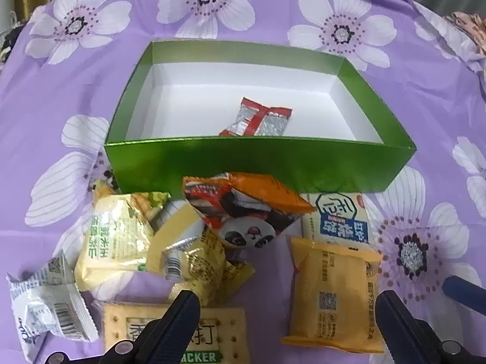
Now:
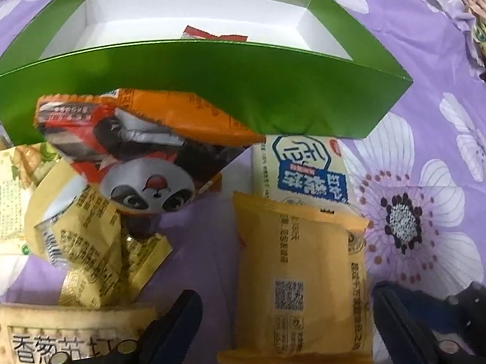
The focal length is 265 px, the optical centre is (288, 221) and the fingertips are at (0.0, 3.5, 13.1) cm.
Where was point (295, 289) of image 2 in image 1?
[331, 297]
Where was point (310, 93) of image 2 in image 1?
[342, 165]
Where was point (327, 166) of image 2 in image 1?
[354, 216]
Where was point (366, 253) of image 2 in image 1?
[381, 277]
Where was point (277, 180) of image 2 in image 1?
[319, 227]
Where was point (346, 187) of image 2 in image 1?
[367, 231]
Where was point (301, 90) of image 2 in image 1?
[336, 164]
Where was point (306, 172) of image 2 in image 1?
[339, 221]
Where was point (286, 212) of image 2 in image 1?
[326, 249]
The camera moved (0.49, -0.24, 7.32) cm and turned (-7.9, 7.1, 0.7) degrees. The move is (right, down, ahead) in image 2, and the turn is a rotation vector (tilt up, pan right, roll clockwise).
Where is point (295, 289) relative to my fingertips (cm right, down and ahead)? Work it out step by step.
Match in image 1: (331, 297)
Lens distortion: small
Without the rotation = (331, 297) rotated by (7.9, -7.1, -0.7) degrees = (298, 258)
Parallax in y = 258 - 289 = -31 px
Pixels from centre = 258 - 221 = 37 px
Depth = (focal length * move down - pixels from centre * move ahead) / parallax = (265 * (-0.24) - 37 * 7.32) / (-31) = (-63.6 - 270.84) / (-31) = -334.44 / (-31) = 10.8 cm
Right of the camera = (x - centre x) * depth / focal length = (295 - 288) * 10.8 / 265 = 0.3 cm
Down from the camera = (y - centre y) * depth / focal length = (289 - 221) * 10.8 / 265 = 2.8 cm
From the fingertips = (right, down, depth) - fingertips = (0.3, 2.8, 10.8) - (0.0, 3.5, 13.1) = (0.3, -0.7, -2.3) cm
If I closed now, would that point be between the fingertips? maybe
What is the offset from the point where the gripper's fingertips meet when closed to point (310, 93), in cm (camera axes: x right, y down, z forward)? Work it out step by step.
Match in image 1: (342, 165)
Lens distortion: too large to triangulate
Estimated depth ~ 14.7 cm
Right of the camera ~ 1.3 cm
Down from the camera ~ -7.8 cm
From the fingertips = (right, down, depth) - fingertips = (1.3, -7.8, 14.7) - (0.0, 3.5, 13.1) = (1.3, -11.3, 1.6) cm
If I closed now, would that point be between the fingertips? no
